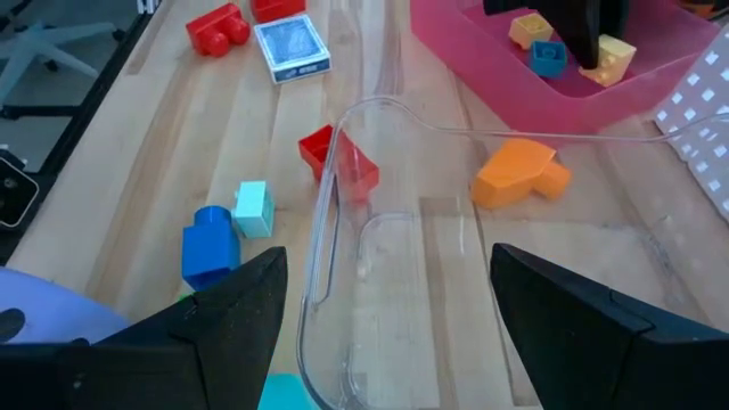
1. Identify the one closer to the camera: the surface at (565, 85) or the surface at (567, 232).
the surface at (567, 232)
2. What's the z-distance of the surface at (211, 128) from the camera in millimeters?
360 mm
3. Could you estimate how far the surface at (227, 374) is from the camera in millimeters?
69 mm
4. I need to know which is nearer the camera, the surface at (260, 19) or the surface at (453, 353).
the surface at (453, 353)
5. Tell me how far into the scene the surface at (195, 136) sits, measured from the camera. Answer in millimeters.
354 mm
